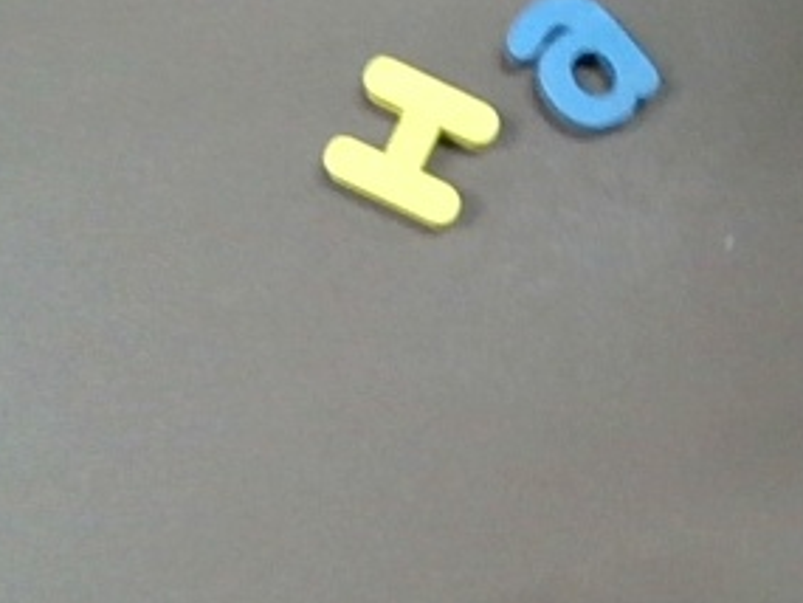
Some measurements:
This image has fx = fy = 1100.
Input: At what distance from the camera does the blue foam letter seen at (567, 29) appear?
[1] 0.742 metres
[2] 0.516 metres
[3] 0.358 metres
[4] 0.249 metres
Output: 4
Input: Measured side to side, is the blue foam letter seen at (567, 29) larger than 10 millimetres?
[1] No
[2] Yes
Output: 2
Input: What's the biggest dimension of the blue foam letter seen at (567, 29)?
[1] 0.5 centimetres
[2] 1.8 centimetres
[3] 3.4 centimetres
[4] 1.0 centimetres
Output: 3
